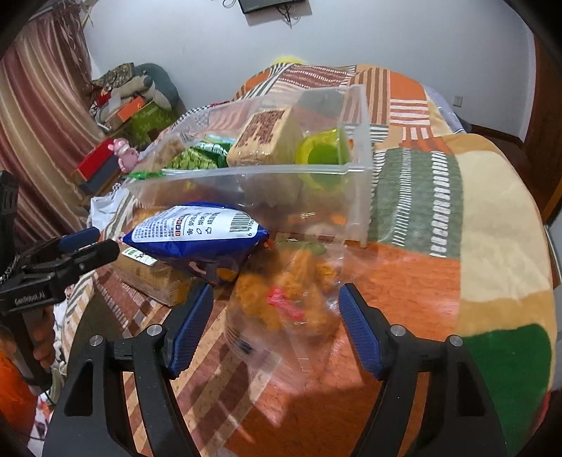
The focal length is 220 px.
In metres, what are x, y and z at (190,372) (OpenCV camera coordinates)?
(-0.059, 0.096, 0.120)

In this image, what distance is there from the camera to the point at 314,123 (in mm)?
237

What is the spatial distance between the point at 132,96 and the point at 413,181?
6.173 feet

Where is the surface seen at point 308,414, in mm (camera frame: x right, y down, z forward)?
(19, 104, 91)

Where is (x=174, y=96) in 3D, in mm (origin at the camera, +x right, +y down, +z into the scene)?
(-786, -1062, 1315)

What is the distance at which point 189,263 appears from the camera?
0.437ft

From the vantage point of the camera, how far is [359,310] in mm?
86

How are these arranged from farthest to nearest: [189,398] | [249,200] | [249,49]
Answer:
1. [249,49]
2. [249,200]
3. [189,398]

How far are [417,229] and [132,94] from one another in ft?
6.26

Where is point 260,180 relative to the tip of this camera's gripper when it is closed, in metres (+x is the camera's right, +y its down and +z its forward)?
(-0.011, -0.070, 0.008)

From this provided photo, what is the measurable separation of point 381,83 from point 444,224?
52.9cm

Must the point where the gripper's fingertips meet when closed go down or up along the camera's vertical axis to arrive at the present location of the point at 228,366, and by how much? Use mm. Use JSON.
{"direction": "down", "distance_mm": 50}

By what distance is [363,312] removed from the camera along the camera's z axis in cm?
8.4

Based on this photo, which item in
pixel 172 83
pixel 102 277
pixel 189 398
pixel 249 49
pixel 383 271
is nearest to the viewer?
pixel 189 398

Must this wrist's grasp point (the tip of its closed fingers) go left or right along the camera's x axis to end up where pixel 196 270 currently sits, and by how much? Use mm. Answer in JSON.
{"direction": "left", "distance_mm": 55}

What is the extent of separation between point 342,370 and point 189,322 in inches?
3.56

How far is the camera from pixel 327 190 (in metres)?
0.13

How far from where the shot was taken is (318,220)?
6.34 inches

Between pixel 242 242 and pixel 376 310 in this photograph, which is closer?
pixel 376 310

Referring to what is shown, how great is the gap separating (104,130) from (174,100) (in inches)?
25.72

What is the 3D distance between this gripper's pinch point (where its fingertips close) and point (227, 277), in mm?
36

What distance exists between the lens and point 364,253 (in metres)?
0.16

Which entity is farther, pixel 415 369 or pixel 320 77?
pixel 320 77

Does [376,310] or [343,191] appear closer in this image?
[376,310]

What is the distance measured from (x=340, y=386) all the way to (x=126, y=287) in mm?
231

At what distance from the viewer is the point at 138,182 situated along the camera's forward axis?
0.19 metres

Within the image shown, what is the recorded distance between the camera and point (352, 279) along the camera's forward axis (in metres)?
0.15
